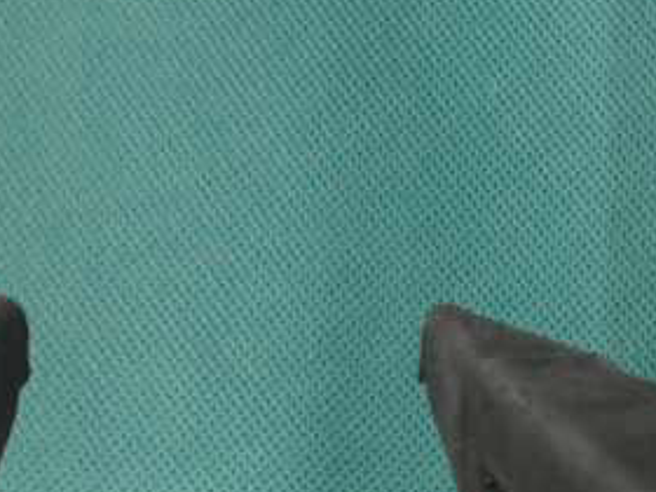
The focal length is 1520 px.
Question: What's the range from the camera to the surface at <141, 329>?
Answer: 22.8 cm

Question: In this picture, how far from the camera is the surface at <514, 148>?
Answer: 24.0 cm

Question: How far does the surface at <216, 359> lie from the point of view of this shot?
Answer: 22.8 cm

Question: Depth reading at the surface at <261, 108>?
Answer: 23.7 cm

